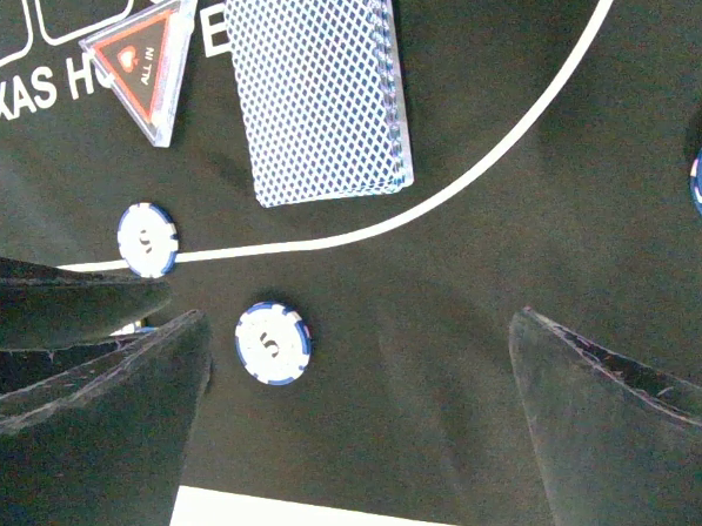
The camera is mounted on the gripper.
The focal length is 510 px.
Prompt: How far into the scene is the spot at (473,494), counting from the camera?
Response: About 21.9cm from the camera.

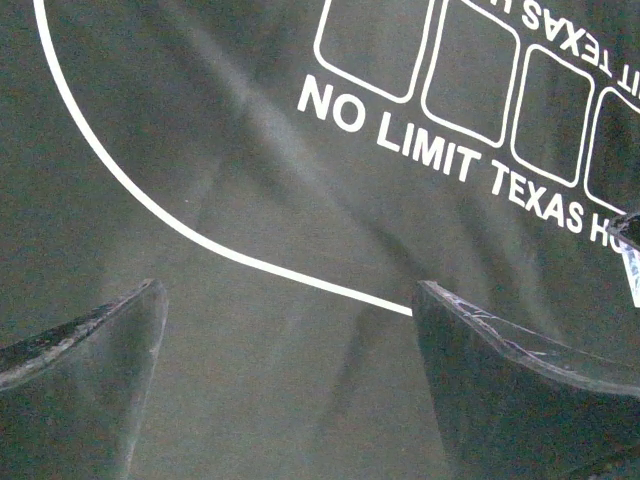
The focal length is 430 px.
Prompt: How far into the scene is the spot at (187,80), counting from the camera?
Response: About 21.9cm from the camera.

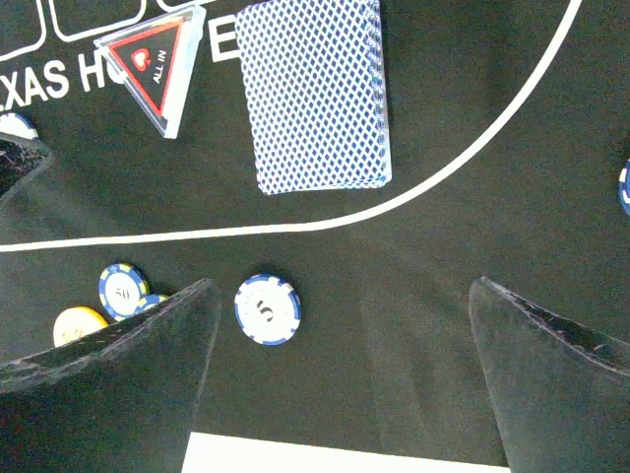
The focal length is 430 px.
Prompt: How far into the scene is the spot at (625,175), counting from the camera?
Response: About 16.3cm from the camera.

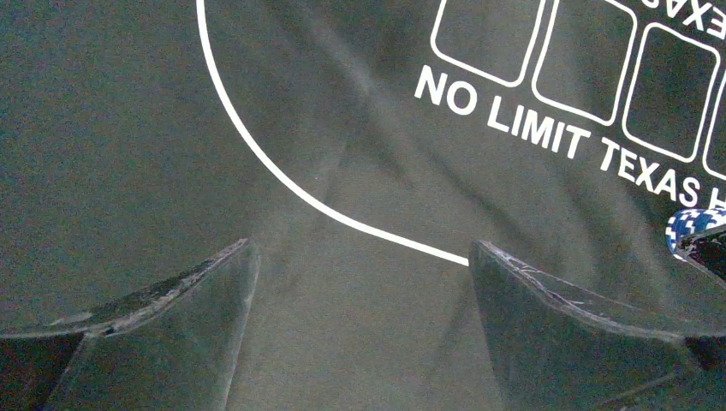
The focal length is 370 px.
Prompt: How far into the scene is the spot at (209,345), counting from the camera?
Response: About 10.5cm from the camera.

